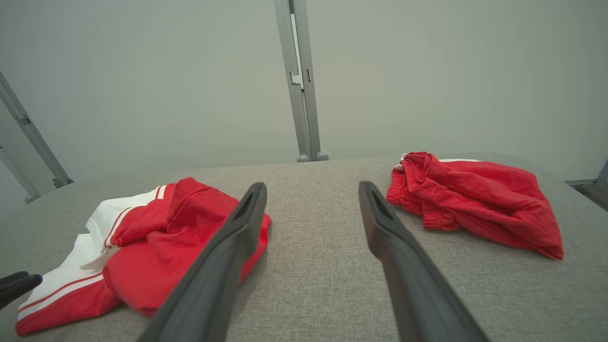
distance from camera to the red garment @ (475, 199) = 23.2 cm
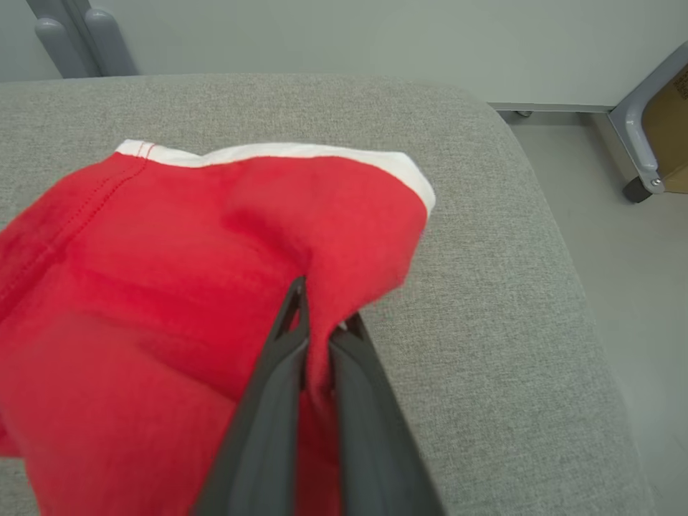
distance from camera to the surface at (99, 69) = 45.6 cm
